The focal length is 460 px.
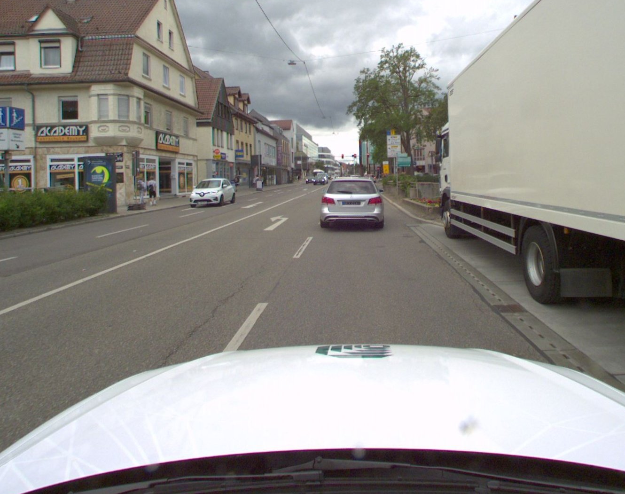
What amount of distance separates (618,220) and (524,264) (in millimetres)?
2319

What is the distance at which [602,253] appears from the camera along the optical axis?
4.81 m

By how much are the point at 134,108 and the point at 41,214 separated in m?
13.2

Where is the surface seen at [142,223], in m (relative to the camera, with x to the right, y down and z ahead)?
(-5.91, -0.88, 16.49)

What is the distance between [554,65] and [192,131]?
3652 centimetres

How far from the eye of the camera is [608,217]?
3.51 meters

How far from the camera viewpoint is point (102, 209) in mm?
19261

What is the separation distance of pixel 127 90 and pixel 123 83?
0.63 m

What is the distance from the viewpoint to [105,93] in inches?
1020

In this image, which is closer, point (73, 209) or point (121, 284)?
point (121, 284)

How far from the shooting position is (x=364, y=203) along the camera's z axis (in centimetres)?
1190

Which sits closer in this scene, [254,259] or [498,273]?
[498,273]

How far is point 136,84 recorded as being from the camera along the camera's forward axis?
87.2 ft

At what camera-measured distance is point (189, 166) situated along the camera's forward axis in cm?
3717

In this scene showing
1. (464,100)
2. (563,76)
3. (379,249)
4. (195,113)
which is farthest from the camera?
(195,113)

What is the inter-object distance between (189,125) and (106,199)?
19.3 metres

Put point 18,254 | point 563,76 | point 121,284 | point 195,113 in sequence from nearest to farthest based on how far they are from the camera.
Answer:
point 563,76 → point 121,284 → point 18,254 → point 195,113

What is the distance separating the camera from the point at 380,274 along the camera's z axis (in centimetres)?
695

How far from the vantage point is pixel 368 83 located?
159ft

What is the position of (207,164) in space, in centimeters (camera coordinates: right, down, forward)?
(-977, -771, 4295)

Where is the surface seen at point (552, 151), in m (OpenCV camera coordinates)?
(2.50, -0.97, 4.47)

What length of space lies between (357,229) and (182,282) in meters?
6.86
